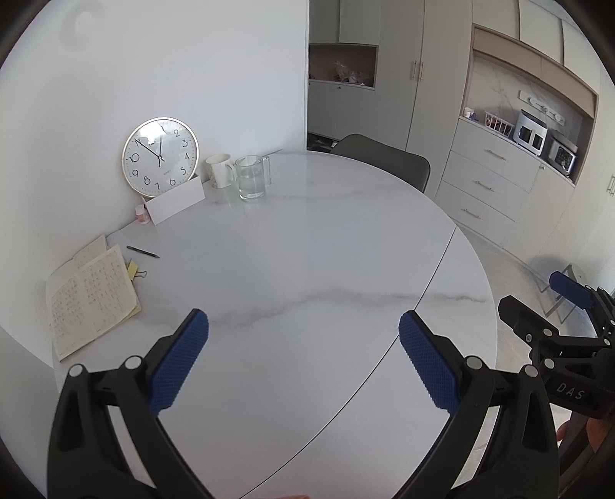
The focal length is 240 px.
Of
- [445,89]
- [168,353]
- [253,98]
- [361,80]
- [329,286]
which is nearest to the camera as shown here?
[168,353]

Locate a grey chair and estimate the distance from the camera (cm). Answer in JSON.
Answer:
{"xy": [384, 157], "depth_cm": 89.0}

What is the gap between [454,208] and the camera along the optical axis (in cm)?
182.7

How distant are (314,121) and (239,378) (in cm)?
262.5

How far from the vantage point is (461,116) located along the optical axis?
134.5 cm

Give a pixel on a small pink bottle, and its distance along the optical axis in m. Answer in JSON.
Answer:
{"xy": [142, 215], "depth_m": 0.607}

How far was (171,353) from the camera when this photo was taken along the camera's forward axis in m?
0.076

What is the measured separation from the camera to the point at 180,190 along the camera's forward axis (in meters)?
0.629

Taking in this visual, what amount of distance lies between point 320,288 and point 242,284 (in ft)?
0.532

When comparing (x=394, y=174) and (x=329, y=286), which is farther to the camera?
(x=394, y=174)

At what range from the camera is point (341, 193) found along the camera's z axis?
29.25 inches

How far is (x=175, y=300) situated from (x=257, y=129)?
741mm

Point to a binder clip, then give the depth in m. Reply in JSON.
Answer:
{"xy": [135, 271], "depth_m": 0.484}

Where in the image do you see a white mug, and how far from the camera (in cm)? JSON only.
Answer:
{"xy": [220, 171], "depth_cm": 71.7}

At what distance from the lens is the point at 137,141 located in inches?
20.32

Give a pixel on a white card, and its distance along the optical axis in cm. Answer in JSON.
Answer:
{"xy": [177, 202], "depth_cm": 64.3}

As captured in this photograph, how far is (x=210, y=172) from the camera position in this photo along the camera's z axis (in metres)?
0.735

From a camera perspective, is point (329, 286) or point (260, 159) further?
point (260, 159)

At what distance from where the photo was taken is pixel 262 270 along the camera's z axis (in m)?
0.510

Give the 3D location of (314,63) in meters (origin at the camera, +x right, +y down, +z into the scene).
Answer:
(0.127, -2.125, 2.069)

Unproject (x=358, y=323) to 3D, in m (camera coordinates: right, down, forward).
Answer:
(0.105, 0.137, 0.422)

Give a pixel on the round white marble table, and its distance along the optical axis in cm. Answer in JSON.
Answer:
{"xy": [308, 250], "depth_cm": 55.7}

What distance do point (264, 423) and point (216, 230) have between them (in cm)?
48.0
